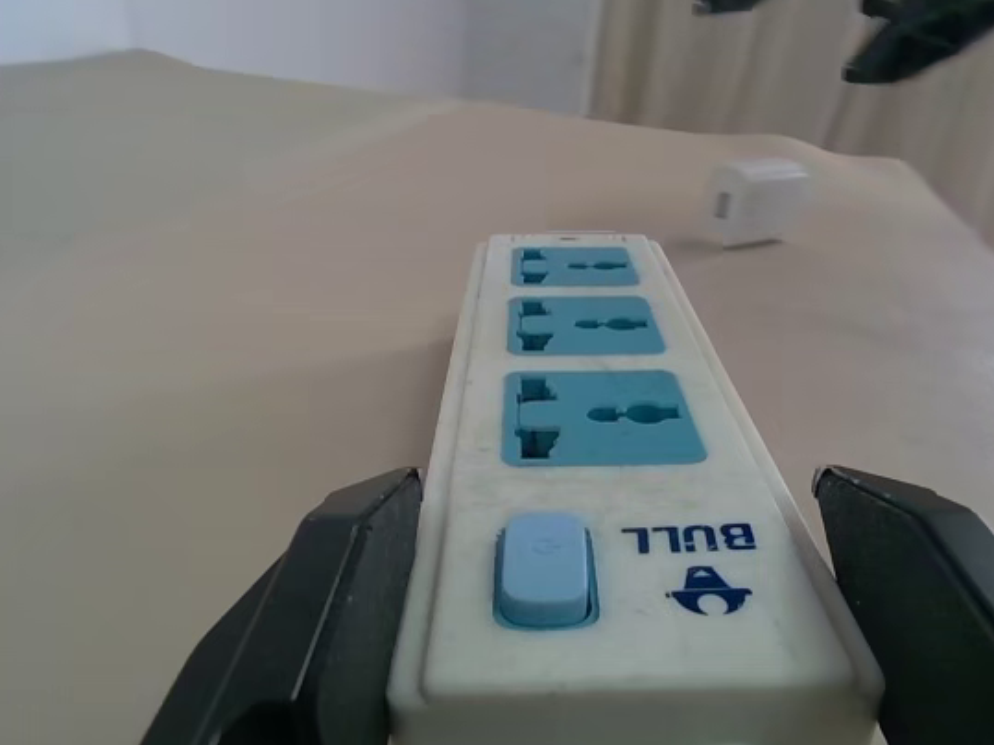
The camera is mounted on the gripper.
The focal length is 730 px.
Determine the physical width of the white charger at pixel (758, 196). Best guess: 3.8 cm.
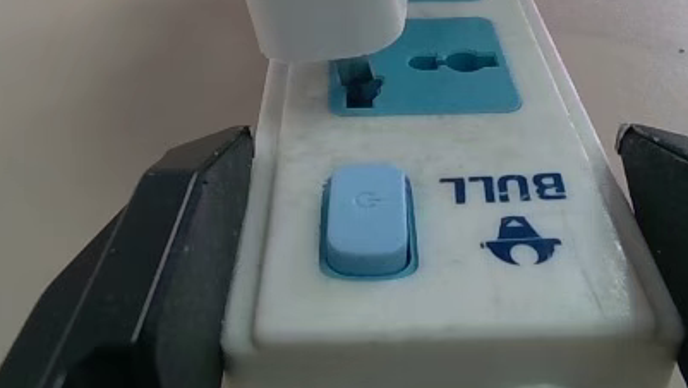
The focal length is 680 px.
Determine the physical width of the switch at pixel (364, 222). Best guess: 1.3 cm.
